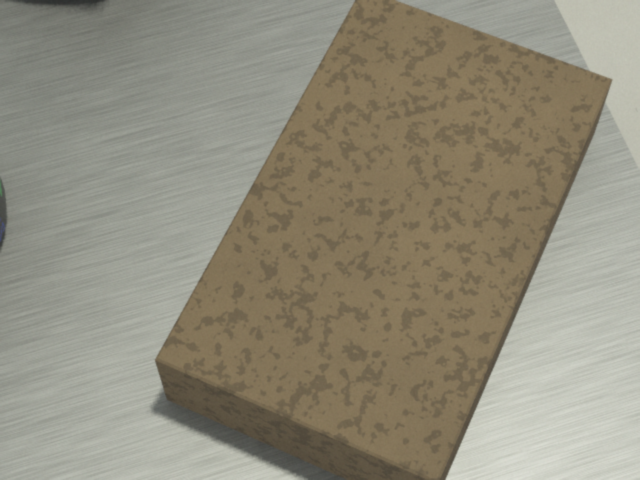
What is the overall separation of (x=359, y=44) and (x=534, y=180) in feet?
0.263

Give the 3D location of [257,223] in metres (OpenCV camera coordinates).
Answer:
(-0.021, -0.005, 0.435)

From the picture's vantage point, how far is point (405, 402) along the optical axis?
40.7 cm

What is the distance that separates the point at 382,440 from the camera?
0.401 metres

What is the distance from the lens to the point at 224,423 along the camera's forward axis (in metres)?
0.439

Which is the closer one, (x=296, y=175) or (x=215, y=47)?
(x=296, y=175)

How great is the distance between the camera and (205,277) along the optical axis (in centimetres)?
42.6

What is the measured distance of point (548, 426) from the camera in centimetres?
44.1

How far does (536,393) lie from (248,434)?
98 millimetres

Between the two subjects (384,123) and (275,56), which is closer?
(384,123)

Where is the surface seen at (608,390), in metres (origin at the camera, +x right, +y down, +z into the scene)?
(0.097, 0.051, 0.447)

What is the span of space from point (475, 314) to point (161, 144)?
14.3 cm

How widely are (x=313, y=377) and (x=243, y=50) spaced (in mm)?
157

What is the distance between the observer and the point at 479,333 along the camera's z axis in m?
0.417

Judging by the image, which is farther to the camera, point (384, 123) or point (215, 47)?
point (215, 47)

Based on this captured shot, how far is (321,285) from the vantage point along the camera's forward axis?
16.73 inches

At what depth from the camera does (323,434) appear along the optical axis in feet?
1.323

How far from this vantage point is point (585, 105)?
1.496ft

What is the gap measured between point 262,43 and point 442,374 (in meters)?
0.168

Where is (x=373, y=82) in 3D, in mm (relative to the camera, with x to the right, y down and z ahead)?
(19, -55, 461)

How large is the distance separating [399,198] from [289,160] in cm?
4.0
